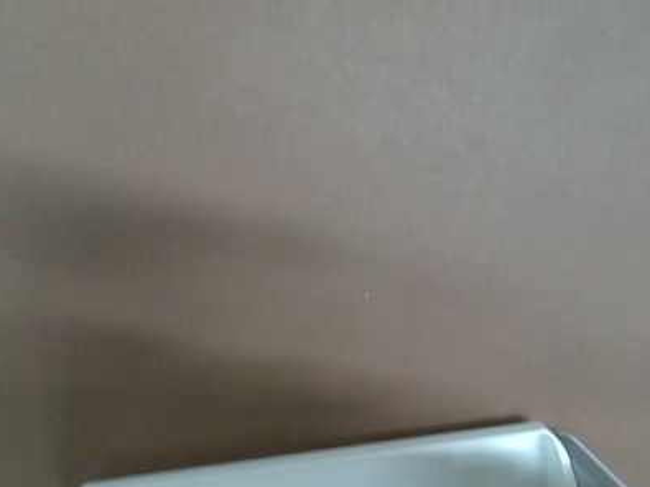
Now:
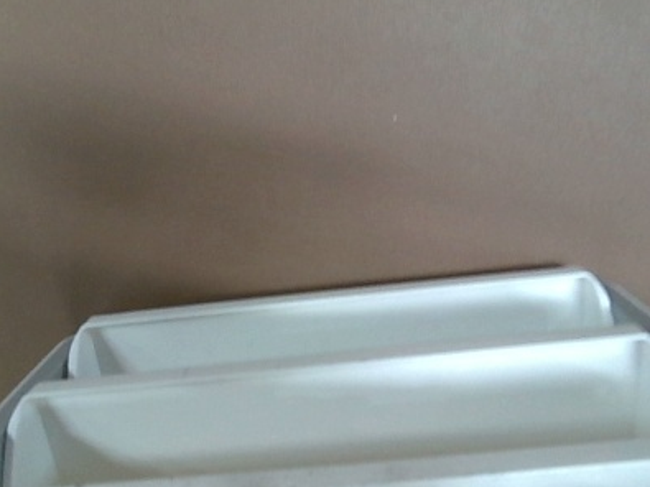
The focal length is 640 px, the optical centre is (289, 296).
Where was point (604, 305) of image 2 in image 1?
[566, 467]
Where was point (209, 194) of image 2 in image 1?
[199, 368]
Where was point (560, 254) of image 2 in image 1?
[524, 408]
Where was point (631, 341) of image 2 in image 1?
out of view
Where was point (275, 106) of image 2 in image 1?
[259, 289]
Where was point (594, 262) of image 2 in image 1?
[554, 417]
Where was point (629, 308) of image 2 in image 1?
[588, 468]
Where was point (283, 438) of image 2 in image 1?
out of view
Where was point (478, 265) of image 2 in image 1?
[449, 423]
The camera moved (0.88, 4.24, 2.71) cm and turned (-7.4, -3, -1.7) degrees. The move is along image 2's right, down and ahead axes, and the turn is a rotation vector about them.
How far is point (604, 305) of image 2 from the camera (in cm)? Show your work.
In image 1: (566, 467)
Lens distortion: small
Without the rotation = (566, 467) rotated by (7.4, 3, 1.7) degrees = (595, 392)
Parallax in y = 392 - 305 = 87 px
Pixels from centre = 392 - 296 = 96 px
Depth = (focal length × move down - pixels from centre × move ahead) / parallax = (640 × 4.24 - 96 × 2.71) / 87 = (2713.6 - 260.16) / 87 = 2453.44 / 87 = 28.2 cm
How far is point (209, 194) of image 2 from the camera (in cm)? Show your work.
In image 1: (199, 368)
Lens distortion: small
Without the rotation = (199, 368) rotated by (7.4, 3, 1.7) degrees = (233, 283)
Parallax in y = 283 - 194 = 89 px
Pixels from centre = 283 - 296 = -13 px
Depth = (focal length × move down - pixels from centre × move ahead) / parallax = (640 × 4.24 - (-13) × 2.71) / 89 = (2713.6 - (-35.23)) / 89 = 2748.83 / 89 = 30.9 cm
